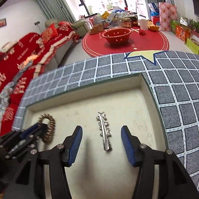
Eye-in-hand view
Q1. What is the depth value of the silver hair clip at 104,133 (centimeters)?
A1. 13.2 cm

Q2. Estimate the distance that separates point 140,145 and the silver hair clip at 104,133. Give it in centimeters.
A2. 6.7 cm

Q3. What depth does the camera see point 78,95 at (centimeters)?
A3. 17.5 cm

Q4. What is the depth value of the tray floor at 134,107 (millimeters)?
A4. 145 mm

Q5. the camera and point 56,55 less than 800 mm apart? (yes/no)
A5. No

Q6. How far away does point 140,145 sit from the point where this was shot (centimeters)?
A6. 7.2 cm

